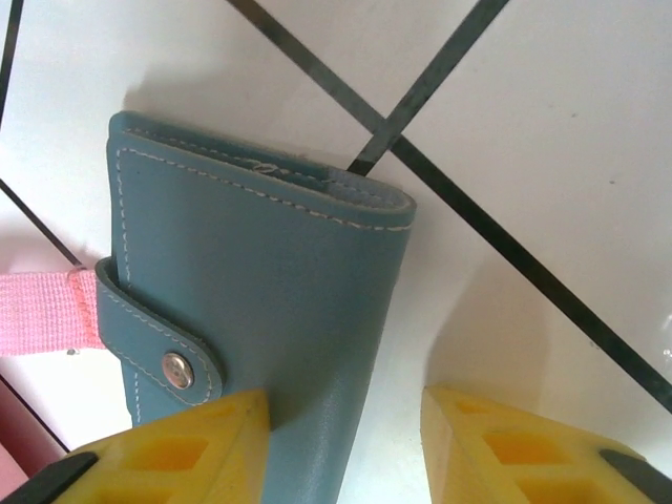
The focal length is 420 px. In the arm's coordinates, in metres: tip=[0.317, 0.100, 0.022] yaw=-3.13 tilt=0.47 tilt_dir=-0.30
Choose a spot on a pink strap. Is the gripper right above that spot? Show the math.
Pink strap: pixel (37, 316)
Going straight down, the gripper lands at: (344, 409)
Offset right in the image ~ -0.105 m
Offset up in the image ~ 0.005 m
Image right, in the arm's axes = (cos(yaw), sin(yaw)) = (cos(-3.13), sin(-3.13)) = (-1.000, -0.012)
Image up, in the arm's axes = (-sin(yaw), cos(yaw)) = (0.012, -1.000)
Move = offset right * image right + offset up * image up = -0.105 * (-1.000, -0.012) + 0.005 * (0.012, -1.000) = (0.105, -0.004) m
Goal = tip + move = (0.317, 0.100) + (0.105, -0.004) = (0.422, 0.096) m
Distance to move = sqrt(0.105**2 + (-0.004)**2) = 0.105 m
Lined up (within 0.02 m)? 0.105 >= 0.02, so no
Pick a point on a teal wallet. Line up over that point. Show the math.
Teal wallet: pixel (253, 273)
Going straight down, the gripper lands at: (344, 409)
Offset right in the image ~ -0.016 m
Offset up in the image ~ 0.033 m
Image right, in the arm's axes = (cos(yaw), sin(yaw)) = (cos(-3.13), sin(-3.13)) = (-1.000, -0.012)
Image up, in the arm's axes = (-sin(yaw), cos(yaw)) = (0.012, -1.000)
Move = offset right * image right + offset up * image up = -0.016 * (-1.000, -0.012) + 0.033 * (0.012, -1.000) = (0.016, -0.033) m
Goal = tip + move = (0.317, 0.100) + (0.016, -0.033) = (0.333, 0.067) m
Distance to move = sqrt(0.016**2 + (-0.033)**2) = 0.037 m
Already lined up (within 0.02 m)? 0.037 >= 0.02, so no
